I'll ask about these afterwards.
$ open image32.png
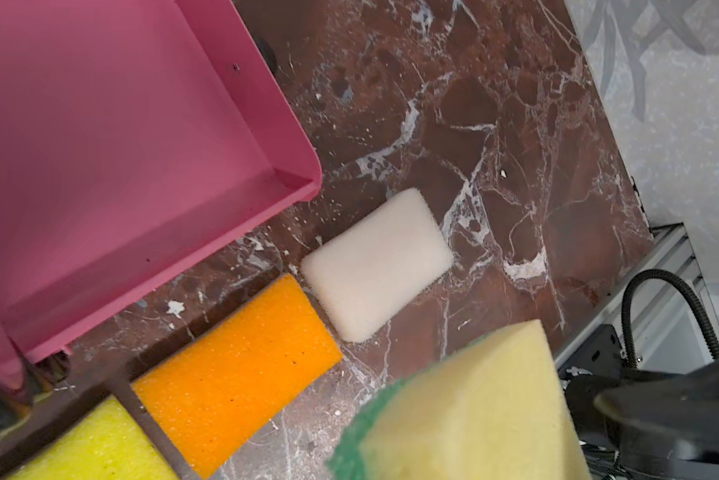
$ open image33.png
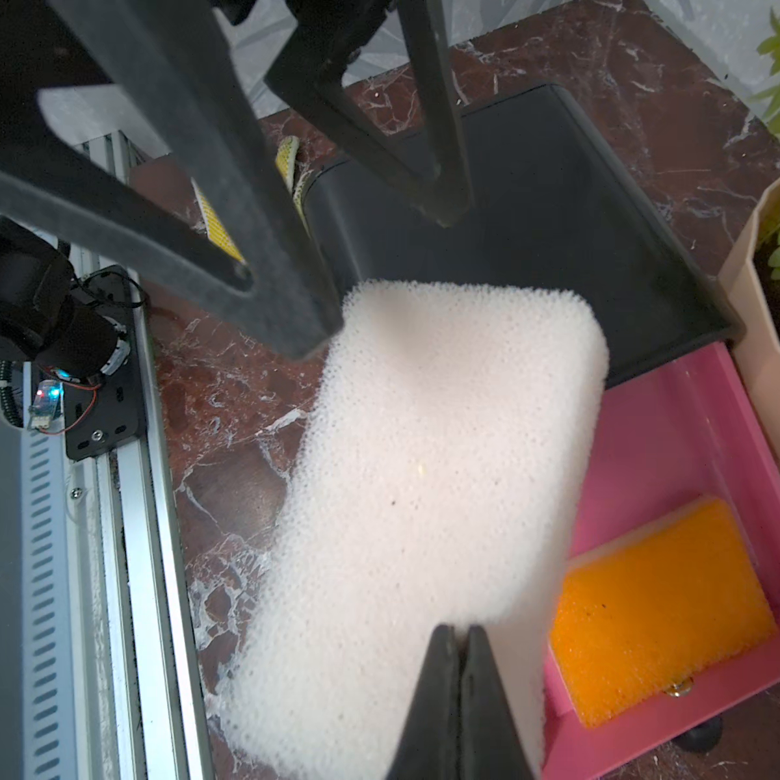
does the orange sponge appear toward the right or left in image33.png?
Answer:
right
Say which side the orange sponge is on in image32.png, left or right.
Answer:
left
